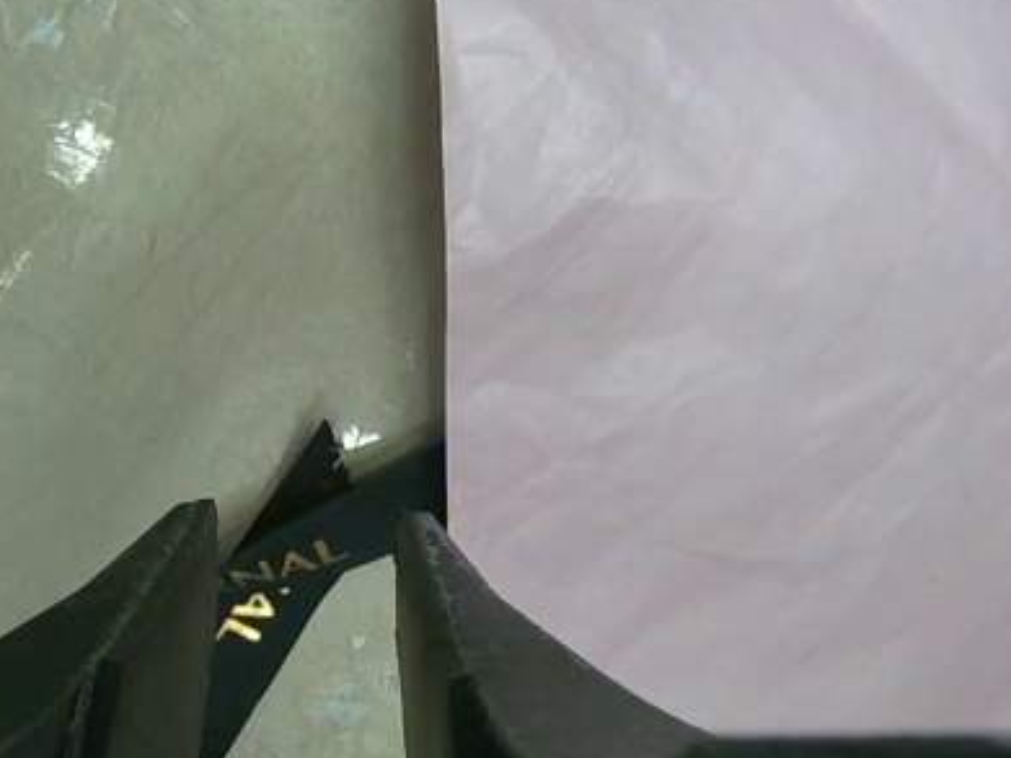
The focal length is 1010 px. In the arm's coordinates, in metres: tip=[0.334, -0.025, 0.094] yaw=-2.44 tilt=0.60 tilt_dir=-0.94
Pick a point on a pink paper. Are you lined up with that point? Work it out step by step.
Pink paper: pixel (805, 6)
Where the gripper would land if lowered vertically: (302, 383)
Error right in the image ≈ 0.102 m
Error up in the image ≈ 0.082 m
Image right, in the arm's axes = (cos(yaw), sin(yaw)) = (cos(-2.44), sin(-2.44)) = (-0.764, -0.645)
Image up, in the arm's axes = (-sin(yaw), cos(yaw)) = (0.645, -0.764)
Move = error right · image right + error up · image up = 0.102 · (-0.764, -0.645) + 0.082 · (0.645, -0.764) = (-0.025, -0.128) m
New position = tip + move = (0.334, -0.025) + (-0.025, -0.128) = (0.309, -0.153) m
Distance to move = √((-0.025)² + (-0.128)²) = 0.130 m
Lined up (within 0.02 m)? 0.130 ≥ 0.02, so no
